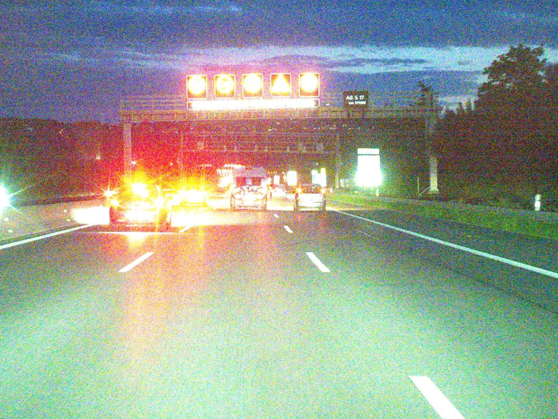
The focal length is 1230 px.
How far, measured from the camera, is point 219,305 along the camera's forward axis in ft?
49.9

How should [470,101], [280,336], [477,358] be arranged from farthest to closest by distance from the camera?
[470,101] > [280,336] > [477,358]

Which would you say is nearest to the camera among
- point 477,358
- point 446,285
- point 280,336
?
point 477,358

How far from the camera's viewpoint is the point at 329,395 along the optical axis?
8784 millimetres

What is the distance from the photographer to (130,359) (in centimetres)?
1054

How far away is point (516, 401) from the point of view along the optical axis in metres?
8.78

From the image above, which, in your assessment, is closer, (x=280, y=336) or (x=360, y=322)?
(x=280, y=336)

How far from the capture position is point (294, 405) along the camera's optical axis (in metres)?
8.43

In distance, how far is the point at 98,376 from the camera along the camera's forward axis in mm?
9725

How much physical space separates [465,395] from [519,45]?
67.2 metres

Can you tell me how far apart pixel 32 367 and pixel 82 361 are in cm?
53

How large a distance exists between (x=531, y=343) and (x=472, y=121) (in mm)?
68074

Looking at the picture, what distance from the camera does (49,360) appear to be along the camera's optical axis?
34.6 ft

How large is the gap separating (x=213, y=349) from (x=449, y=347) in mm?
2233

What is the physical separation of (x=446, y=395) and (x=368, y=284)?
385 inches

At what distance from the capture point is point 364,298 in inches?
648

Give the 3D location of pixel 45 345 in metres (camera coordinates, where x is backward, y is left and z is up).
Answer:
(-11.35, 2.15, -1.25)

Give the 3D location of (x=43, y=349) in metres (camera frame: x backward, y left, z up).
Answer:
(-11.07, 2.12, -1.25)

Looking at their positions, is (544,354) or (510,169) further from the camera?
(510,169)

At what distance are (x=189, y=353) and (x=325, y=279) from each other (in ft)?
28.4

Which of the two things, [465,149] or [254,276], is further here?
[465,149]

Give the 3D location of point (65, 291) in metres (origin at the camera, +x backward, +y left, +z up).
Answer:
(-16.88, 2.92, -1.12)

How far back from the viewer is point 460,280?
19.5m
